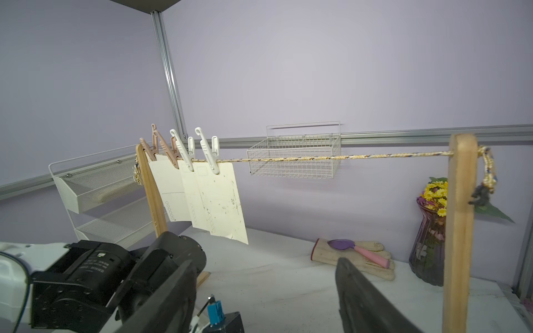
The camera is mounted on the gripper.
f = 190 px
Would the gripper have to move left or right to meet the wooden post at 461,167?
That's right.

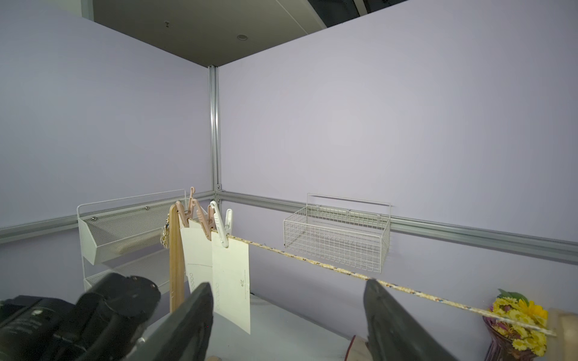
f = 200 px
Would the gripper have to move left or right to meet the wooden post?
That's left.

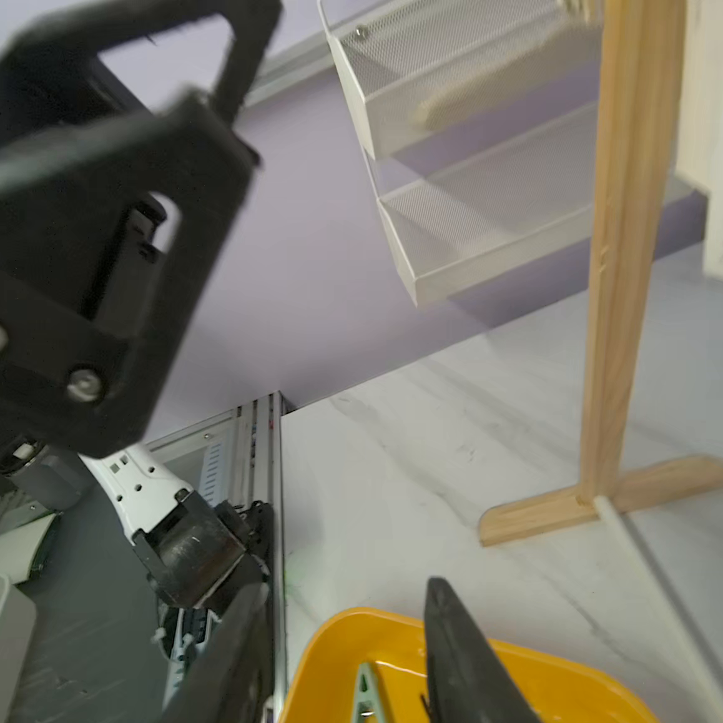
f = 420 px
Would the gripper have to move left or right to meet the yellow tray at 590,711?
That's right.

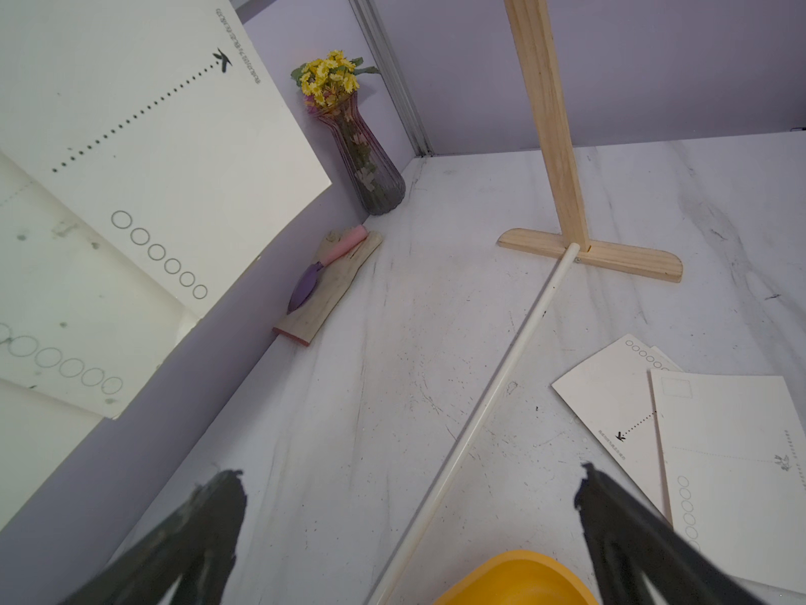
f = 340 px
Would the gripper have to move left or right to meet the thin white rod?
That's left.

